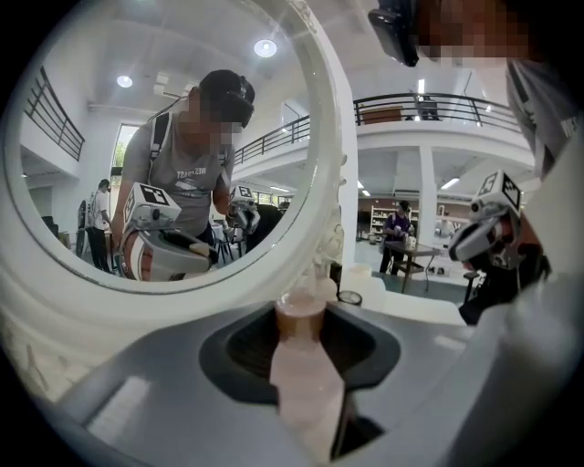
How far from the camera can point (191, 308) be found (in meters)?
0.110

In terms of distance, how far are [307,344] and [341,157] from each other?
1.141ft

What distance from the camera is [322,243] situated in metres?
0.278

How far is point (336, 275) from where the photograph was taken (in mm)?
269

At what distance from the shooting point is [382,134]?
195.6cm

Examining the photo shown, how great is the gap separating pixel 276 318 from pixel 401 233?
2.752 metres

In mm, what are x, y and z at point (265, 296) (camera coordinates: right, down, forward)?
(-37, 81, 163)

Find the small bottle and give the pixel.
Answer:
(307, 392)

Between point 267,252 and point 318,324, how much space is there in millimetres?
138

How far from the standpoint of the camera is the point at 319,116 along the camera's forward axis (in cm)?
26.1

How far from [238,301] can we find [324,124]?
1.208 ft

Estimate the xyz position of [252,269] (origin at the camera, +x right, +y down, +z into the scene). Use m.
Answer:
(-0.057, 0.049, 0.177)

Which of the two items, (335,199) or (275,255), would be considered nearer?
(275,255)

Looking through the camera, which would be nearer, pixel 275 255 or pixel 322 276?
pixel 275 255

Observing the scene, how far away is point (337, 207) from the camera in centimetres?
31.1

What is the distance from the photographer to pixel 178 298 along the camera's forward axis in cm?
10.8

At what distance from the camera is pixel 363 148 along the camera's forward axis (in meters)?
2.237
